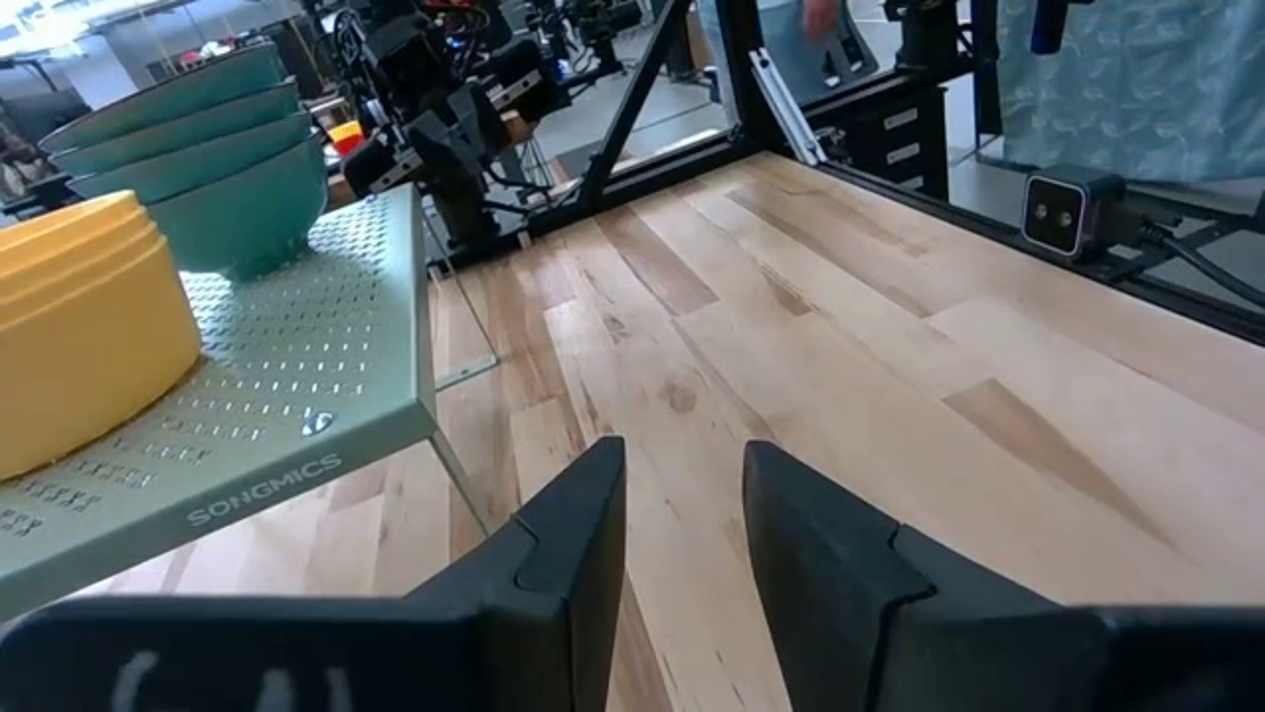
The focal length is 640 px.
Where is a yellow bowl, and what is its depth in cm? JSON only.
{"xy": [99, 353], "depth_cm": 21.4}
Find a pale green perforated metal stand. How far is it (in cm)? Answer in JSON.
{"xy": [305, 396], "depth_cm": 19.7}
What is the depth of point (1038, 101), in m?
2.876
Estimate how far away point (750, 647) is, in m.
0.251
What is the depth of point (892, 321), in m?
0.399
